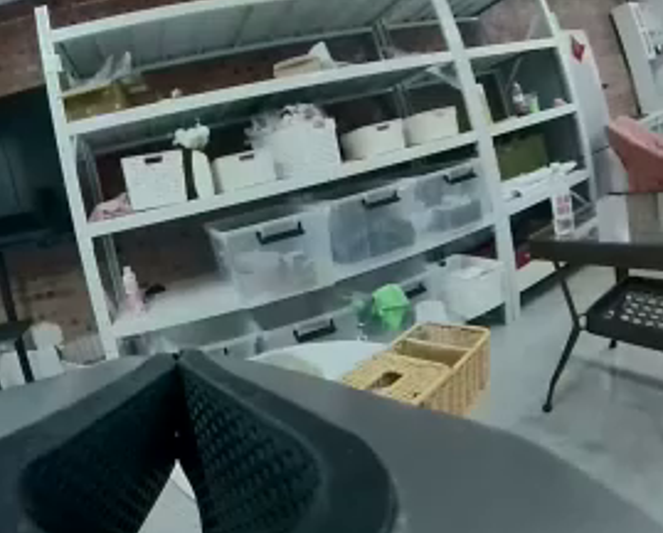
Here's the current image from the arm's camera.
Q: In this picture, how far from the camera is pixel 85,53? Use m. A rough figure will do.
A: 1.3 meters
Q: In this picture, how far from the camera is pixel 215,294? Use m. A rough figure will do.
A: 1.6 meters
Q: In this picture, how far from the camera is pixel 70,282? Use m. A rough figure will do.
A: 1.7 meters
